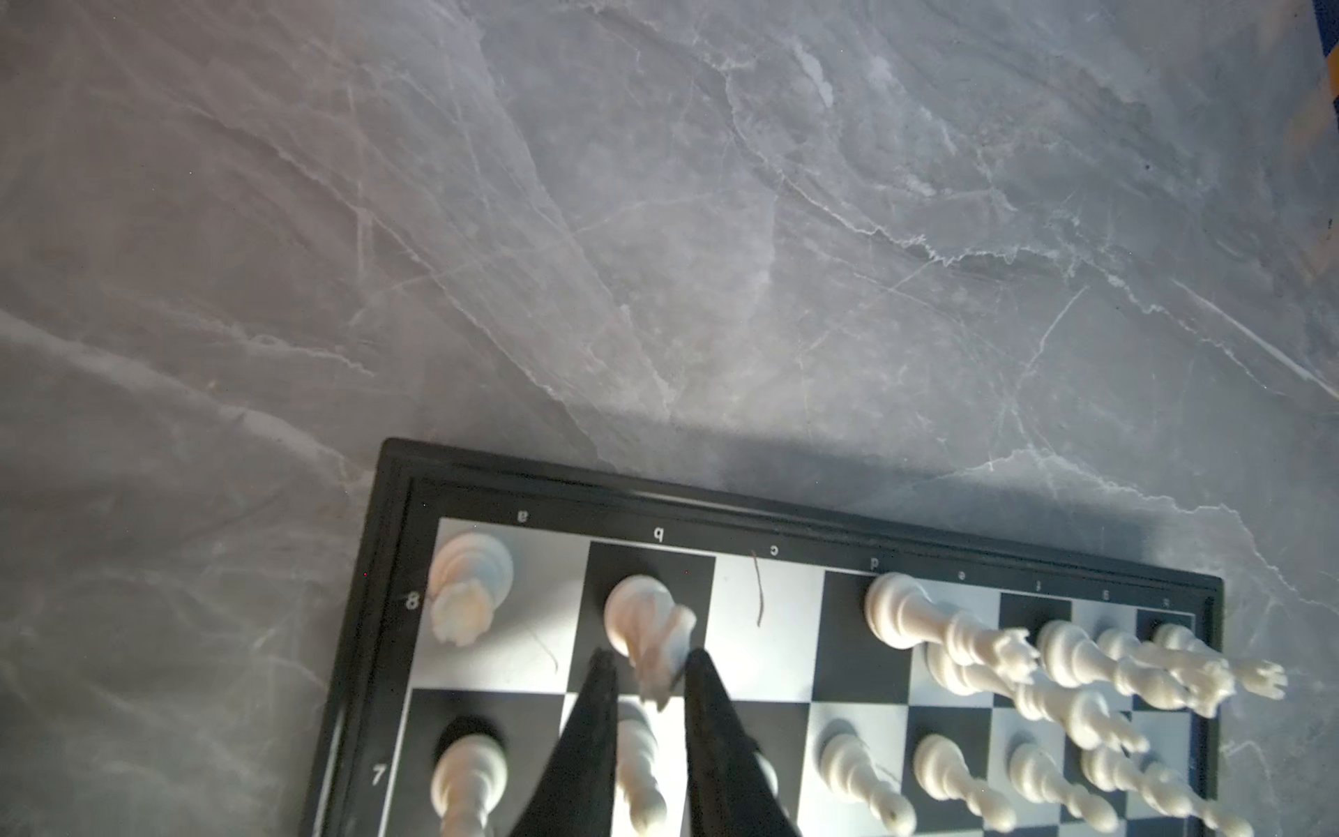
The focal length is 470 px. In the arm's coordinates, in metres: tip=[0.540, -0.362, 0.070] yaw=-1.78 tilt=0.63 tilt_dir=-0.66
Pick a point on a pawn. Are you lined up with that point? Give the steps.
Pawn: at (637, 761)
Where the gripper would land if lowered vertically: (648, 681)
Error right in the picture ≈ 0.003 m
Error up in the picture ≈ -0.024 m
Picture right, in the arm's axes = (cos(yaw), sin(yaw)) = (cos(-1.78), sin(-1.78)) = (-0.208, -0.978)
Picture up, in the arm's axes = (-sin(yaw), cos(yaw)) = (0.978, -0.208)
Move = error right × picture right + error up × picture up = 0.003 × (-0.208, -0.978) + (-0.024) × (0.978, -0.208) = (-0.024, 0.002) m
Goal = tip + move = (0.540, -0.362) + (-0.024, 0.002) = (0.516, -0.360) m
Distance to move = √((-0.024)² + 0.002²) = 0.024 m
Lined up (within 0.02 m)? 0.024 ≥ 0.02, so no
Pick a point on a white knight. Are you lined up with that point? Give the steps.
White knight: at (647, 623)
Where the gripper would land if lowered vertically: (648, 681)
Error right in the picture ≈ 0.002 m
Error up in the picture ≈ 0.008 m
Picture right, in the arm's axes = (cos(yaw), sin(yaw)) = (cos(-1.78), sin(-1.78)) = (-0.208, -0.978)
Picture up, in the arm's axes = (-sin(yaw), cos(yaw)) = (0.978, -0.208)
Move = error right × picture right + error up × picture up = 0.002 × (-0.208, -0.978) + 0.008 × (0.978, -0.208) = (0.007, -0.004) m
Goal = tip + move = (0.540, -0.362) + (0.007, -0.004) = (0.547, -0.366) m
Distance to move = √(0.007² + (-0.004)²) = 0.008 m
Lined up (within 0.02 m)? 0.008 < 0.02, so yes
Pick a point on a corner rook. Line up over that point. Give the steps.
Corner rook: at (468, 586)
Where the gripper would land if lowered vertically: (648, 681)
Error right in the picture ≈ -0.034 m
Error up in the picture ≈ 0.020 m
Picture right, in the arm's axes = (cos(yaw), sin(yaw)) = (cos(-1.78), sin(-1.78)) = (-0.208, -0.978)
Picture up, in the arm's axes = (-sin(yaw), cos(yaw)) = (0.978, -0.208)
Move = error right × picture right + error up × picture up = -0.034 × (-0.208, -0.978) + 0.020 × (0.978, -0.208) = (0.027, 0.029) m
Goal = tip + move = (0.540, -0.362) + (0.027, 0.029) = (0.567, -0.333) m
Distance to move = √(0.027² + 0.029²) = 0.040 m
Already lined up (within 0.02 m)? 0.040 ≥ 0.02, so no
